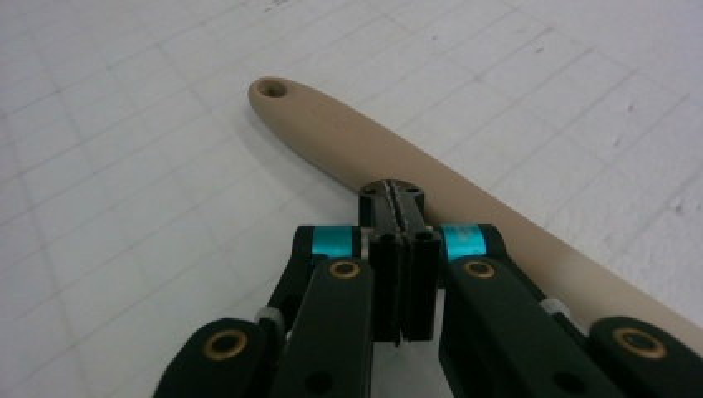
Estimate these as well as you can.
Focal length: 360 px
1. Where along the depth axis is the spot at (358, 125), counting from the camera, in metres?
0.113
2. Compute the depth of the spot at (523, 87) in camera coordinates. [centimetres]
14.2
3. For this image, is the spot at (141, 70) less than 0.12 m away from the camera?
no
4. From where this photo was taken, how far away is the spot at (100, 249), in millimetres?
120
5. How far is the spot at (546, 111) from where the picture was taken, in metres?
0.135
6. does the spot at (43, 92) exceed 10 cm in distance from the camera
yes
